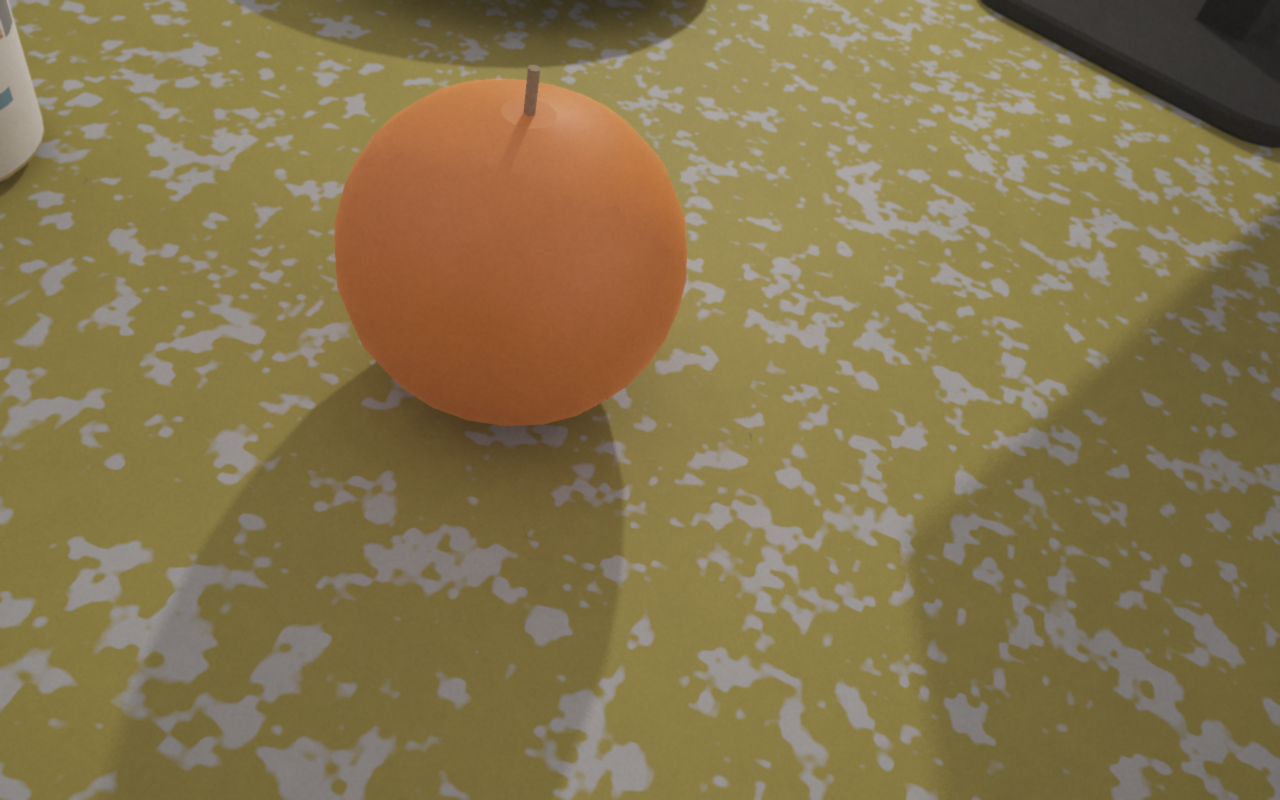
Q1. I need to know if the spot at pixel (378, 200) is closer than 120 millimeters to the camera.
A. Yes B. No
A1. B.

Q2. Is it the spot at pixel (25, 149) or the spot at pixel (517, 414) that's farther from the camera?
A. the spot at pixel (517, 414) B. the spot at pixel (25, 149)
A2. B.

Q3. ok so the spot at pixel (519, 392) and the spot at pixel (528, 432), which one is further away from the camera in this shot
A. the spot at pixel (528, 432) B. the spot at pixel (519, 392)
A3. A.

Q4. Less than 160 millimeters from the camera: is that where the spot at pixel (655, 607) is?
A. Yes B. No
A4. B.

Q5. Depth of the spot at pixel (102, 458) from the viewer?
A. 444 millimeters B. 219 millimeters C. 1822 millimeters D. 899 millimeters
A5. B.

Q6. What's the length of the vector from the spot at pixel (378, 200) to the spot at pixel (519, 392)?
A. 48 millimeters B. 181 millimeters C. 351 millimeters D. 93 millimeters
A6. A.

